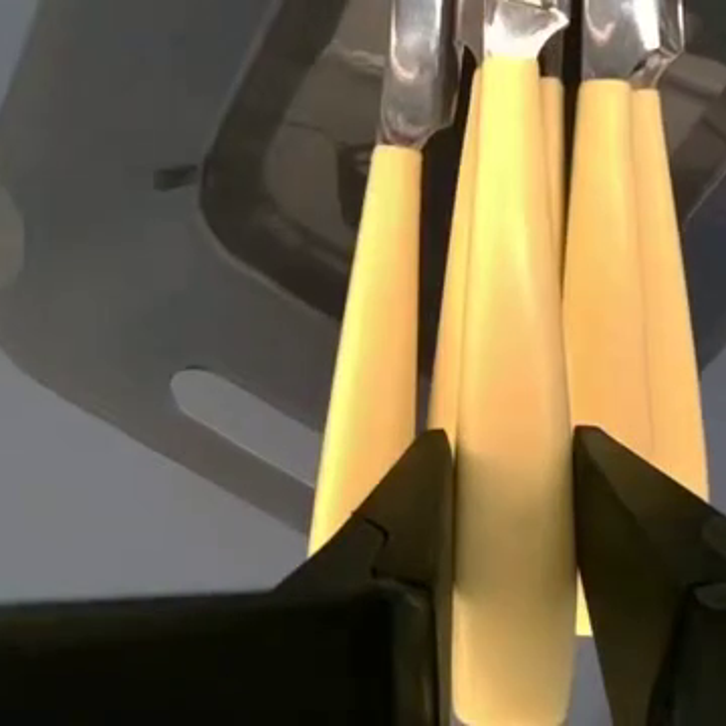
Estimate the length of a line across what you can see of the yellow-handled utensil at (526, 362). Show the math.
Physical size ≈ 1.6 cm
Edges: (462, 361), (563, 363)
Size in pixels = √((563 − 462)² + (363 − 361)²) = 101 px
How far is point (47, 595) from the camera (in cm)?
25.5
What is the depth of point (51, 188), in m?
0.192
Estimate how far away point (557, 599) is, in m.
0.094
